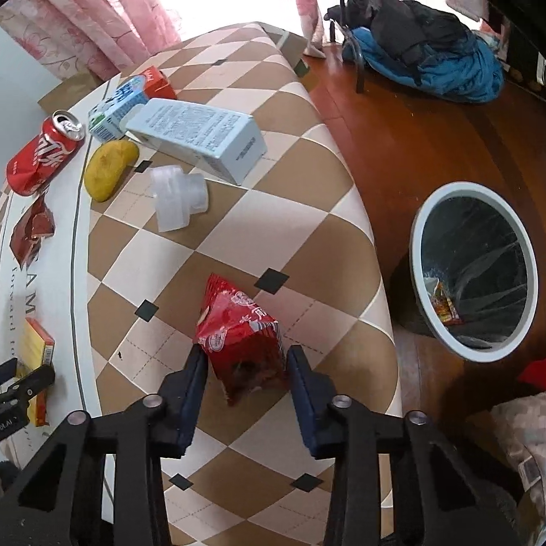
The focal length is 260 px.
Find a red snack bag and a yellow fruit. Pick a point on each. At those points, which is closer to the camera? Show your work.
Red snack bag: at (242, 337), depth ~ 10.5 cm
Yellow fruit: at (109, 169), depth ~ 16.9 cm
Depths: 10.5 < 16.9
Closer: red snack bag
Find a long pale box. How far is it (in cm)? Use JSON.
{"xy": [198, 137], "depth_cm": 12.8}
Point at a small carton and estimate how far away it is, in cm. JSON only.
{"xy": [123, 106], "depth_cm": 16.9}
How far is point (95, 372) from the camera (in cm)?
16.1
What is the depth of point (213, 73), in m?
0.18
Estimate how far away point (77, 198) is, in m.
0.20
